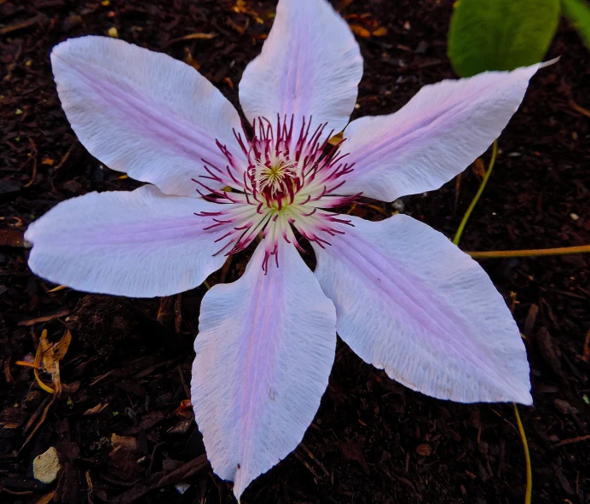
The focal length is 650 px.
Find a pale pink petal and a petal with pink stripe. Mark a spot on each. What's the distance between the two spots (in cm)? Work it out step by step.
Pale pink petal: at (260, 365), depth ≈ 18.4 cm
Petal with pink stripe: at (423, 312), depth ≈ 18.5 cm
Offset in the image plane ≈ 4.9 cm
Depth offset = 18.5 - 18.4 = 0.1 cm
Distance = √(offset in the image plane² + depth offset²) = √(4.9² + 0.1²) = 4.9 cm
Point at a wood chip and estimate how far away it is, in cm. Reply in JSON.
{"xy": [44, 318], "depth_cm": 23.5}
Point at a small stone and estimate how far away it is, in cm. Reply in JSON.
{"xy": [46, 466], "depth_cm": 21.1}
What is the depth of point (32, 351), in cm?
23.0
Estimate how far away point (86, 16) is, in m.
0.313
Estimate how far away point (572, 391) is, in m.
0.245
